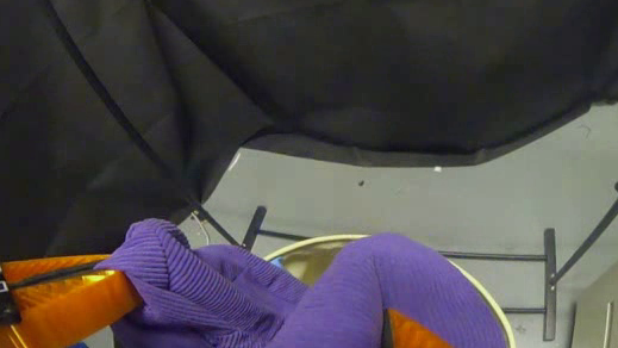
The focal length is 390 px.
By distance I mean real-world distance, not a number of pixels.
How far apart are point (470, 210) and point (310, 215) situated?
2.047 ft

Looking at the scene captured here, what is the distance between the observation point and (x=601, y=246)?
0.917m

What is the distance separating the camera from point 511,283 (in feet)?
3.314

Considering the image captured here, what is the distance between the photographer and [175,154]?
141.3cm

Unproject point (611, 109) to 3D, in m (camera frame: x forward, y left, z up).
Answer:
(1.023, -1.066, 0.243)

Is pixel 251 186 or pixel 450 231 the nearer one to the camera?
pixel 450 231

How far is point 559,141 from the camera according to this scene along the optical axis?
1.115m

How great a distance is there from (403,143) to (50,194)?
4.110 ft

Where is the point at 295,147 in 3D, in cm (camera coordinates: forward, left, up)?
(167.1, 5.9, 13.2)

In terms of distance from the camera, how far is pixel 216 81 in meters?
1.252

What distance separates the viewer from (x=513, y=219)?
1105 mm

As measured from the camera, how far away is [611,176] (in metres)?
0.957

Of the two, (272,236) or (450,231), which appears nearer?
(450,231)

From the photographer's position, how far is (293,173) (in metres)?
1.642

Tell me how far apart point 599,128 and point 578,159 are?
0.163m

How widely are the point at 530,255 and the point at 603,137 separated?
541mm

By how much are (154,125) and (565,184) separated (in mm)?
1429

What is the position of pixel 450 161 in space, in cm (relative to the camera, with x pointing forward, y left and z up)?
(135.7, -53.0, 4.8)

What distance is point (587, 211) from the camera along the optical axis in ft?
3.175

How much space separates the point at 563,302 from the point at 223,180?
1489 mm
